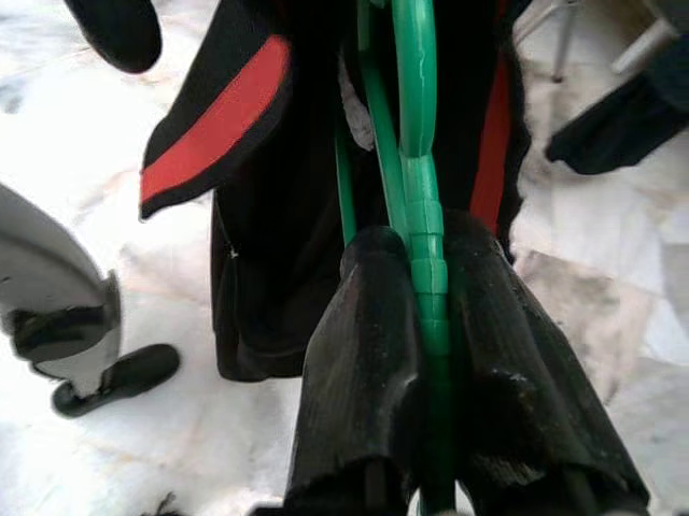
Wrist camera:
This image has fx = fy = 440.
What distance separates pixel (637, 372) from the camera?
919 mm

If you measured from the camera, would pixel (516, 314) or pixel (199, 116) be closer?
pixel (516, 314)

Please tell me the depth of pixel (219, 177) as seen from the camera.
110 mm

